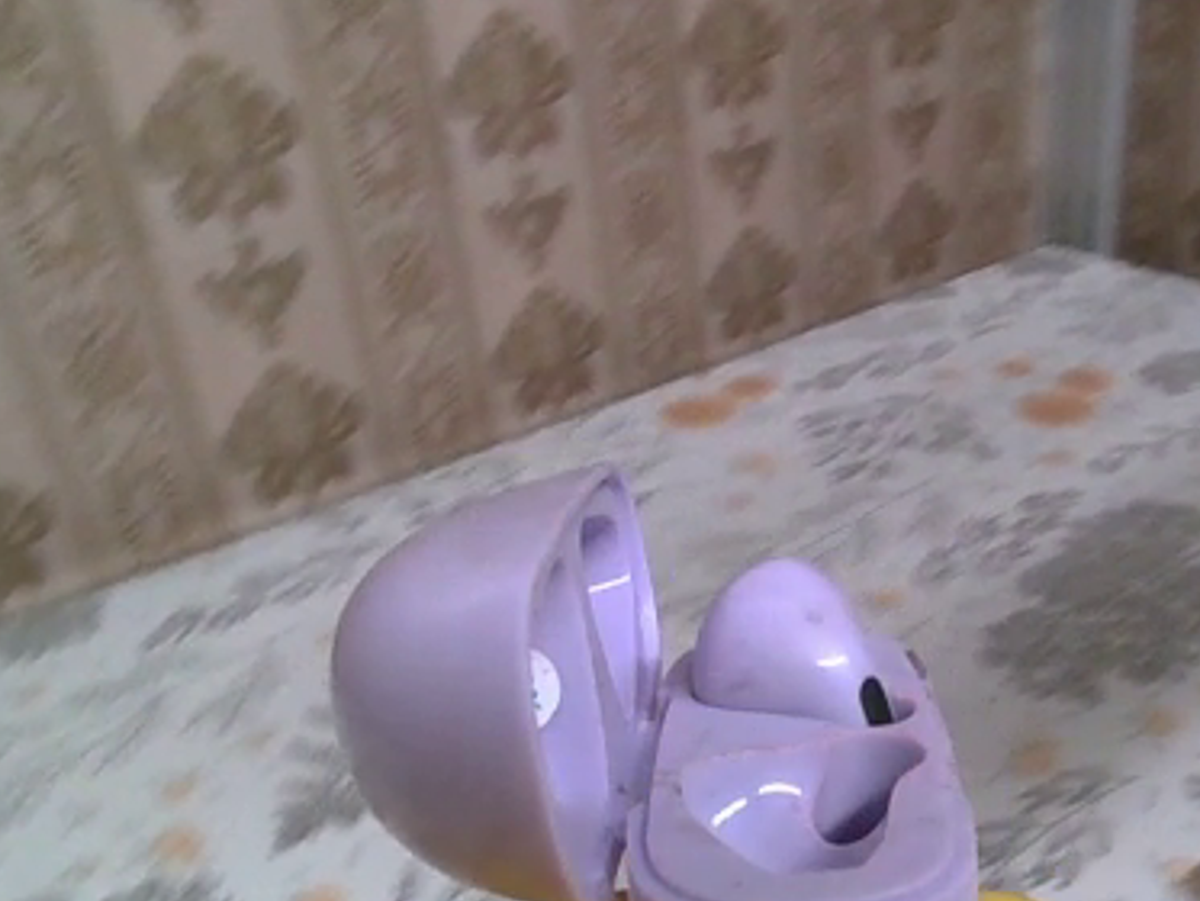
compared to the lilac charging case located at column 497, row 777, the purple earbud is more to the right in this shot.
From the camera's view, relative to the purple earbud, the lid is on the left.
